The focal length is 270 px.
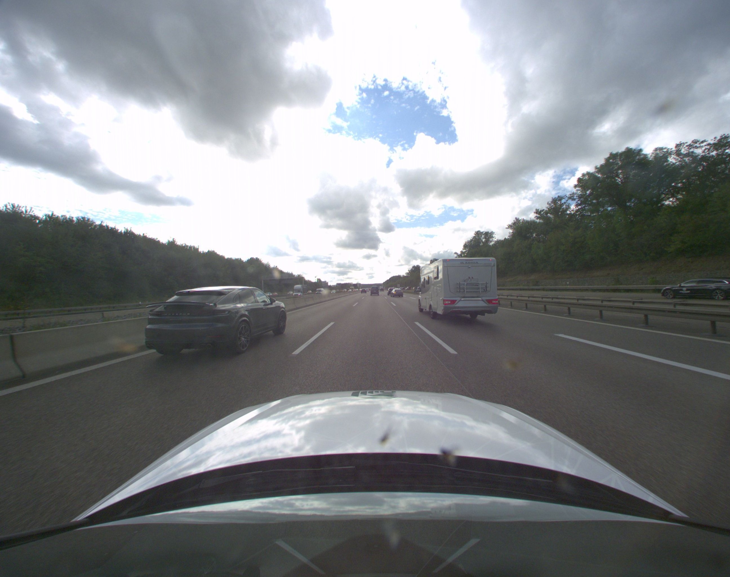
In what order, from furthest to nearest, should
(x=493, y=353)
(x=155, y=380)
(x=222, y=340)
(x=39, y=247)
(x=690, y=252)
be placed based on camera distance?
(x=39, y=247) > (x=690, y=252) > (x=493, y=353) > (x=222, y=340) > (x=155, y=380)

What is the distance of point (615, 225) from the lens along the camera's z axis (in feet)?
114

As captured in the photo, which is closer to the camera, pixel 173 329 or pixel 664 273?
pixel 173 329

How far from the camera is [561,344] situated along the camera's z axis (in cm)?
704

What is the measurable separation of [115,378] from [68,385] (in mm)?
1139

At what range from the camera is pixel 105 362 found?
3.99 meters

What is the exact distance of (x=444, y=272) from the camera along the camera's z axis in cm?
1099

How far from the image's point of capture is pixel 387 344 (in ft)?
24.4

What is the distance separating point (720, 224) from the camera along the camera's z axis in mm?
23700

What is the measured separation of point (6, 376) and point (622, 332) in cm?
1500

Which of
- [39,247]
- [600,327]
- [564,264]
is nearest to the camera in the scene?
[600,327]

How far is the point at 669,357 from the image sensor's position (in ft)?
18.5

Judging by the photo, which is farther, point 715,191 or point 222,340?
point 715,191

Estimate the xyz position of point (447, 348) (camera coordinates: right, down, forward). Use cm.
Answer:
(193, 151, 680)

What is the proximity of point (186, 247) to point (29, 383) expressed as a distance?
81.6 meters

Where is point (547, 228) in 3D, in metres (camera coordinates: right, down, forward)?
(35.20, -11.35, 54.06)

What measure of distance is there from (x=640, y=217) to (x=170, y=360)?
48.3 metres

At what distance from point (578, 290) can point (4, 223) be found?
87.0 meters

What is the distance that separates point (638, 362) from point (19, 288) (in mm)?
65029

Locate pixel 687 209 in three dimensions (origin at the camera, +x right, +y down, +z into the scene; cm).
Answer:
(3172, -765, 2727)

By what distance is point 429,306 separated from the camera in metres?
14.1

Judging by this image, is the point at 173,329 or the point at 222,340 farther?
the point at 222,340

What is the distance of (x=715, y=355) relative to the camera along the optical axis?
572cm
